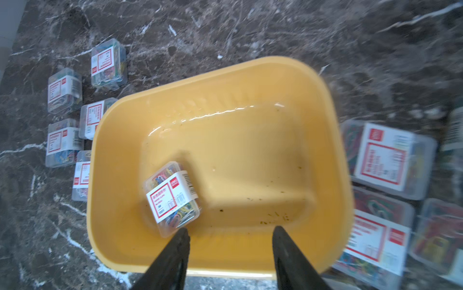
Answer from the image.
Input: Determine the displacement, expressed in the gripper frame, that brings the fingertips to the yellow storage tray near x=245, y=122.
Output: right 1.6 cm / up 2.0 cm / forward 13.0 cm
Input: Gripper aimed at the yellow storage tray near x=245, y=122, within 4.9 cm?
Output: yes
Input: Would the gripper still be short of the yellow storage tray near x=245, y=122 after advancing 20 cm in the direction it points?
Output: no
